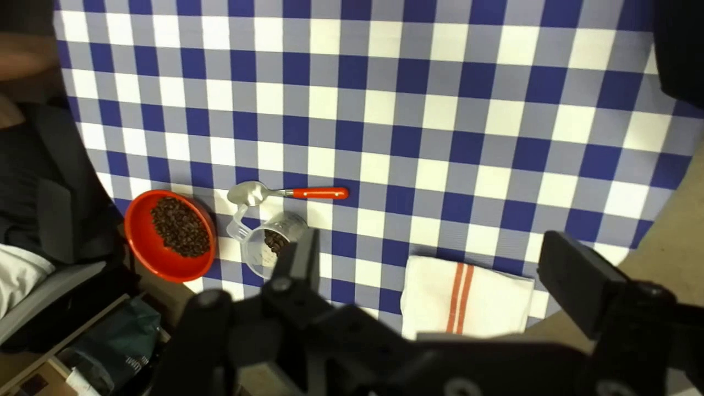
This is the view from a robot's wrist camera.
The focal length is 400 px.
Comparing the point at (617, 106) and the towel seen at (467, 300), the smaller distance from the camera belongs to the point at (617, 106).
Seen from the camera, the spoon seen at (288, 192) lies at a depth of 24.2 in.
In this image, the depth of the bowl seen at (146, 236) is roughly 26.8 in.
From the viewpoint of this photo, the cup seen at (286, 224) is 23.2 in away.
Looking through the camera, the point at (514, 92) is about 19.5 in away.
